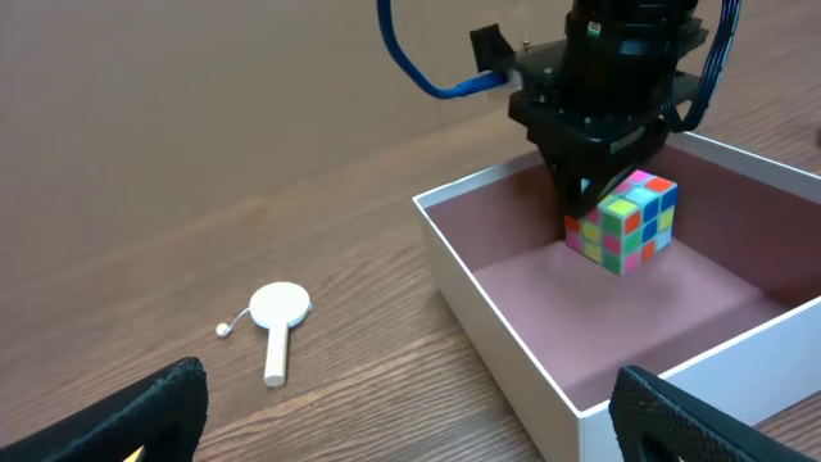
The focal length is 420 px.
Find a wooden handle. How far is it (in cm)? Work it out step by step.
Pixel: (277, 331)
Edges: (273, 387), (279, 323)
Size in pixels = sqrt((279 - 273)**2 + (387 - 323)**2) = 64 px
Real size ~ 5.1 cm
Depth = focal length * real size / size in pixels = 420 * 5.1 / 64 = 33.5 cm
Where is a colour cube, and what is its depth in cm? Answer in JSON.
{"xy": [620, 235], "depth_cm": 29.4}
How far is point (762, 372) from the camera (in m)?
0.183
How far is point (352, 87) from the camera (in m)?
0.555
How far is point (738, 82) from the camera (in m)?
0.502
